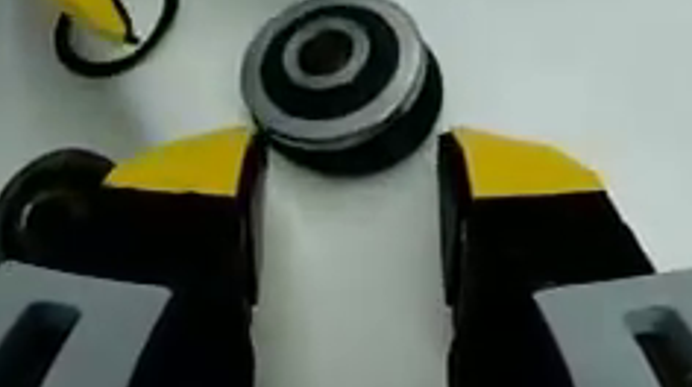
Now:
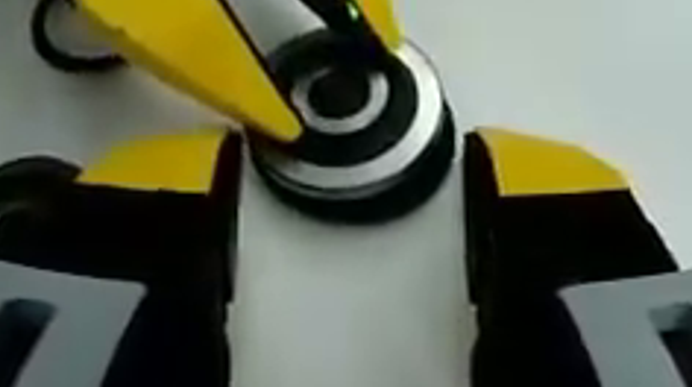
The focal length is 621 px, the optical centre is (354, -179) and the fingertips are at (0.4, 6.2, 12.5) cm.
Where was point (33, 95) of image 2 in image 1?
[60, 100]
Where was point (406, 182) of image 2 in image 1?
[388, 131]
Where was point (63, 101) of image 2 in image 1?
[88, 104]
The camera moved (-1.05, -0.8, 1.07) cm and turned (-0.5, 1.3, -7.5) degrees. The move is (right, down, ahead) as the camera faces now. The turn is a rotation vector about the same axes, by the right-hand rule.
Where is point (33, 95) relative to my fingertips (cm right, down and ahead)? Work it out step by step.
Match in image 1: (60, 100)
Lens distortion: too large to triangulate
Depth by eye ≈ 14.2 cm
Right of the camera ≈ -8.8 cm
Down from the camera ≈ 7.5 cm
Offset = (right, down, depth) - fingertips = (-8.8, 7.5, 14.2) - (0.4, 6.2, 12.5) = (-9.2, 1.3, 1.7) cm
Between the fingers? no
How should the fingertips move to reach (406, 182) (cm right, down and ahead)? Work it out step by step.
Match in image 1: (388, 131)
Lens distortion: too large to triangulate
Depth by eye ≈ 10.8 cm
Right of the camera ≈ 1.0 cm
Down from the camera ≈ 7.2 cm
Offset = (right, down, depth) - fingertips = (1.0, 7.2, 10.8) - (0.4, 6.2, 12.5) = (0.6, 1.0, -1.7) cm
Between the fingers? yes
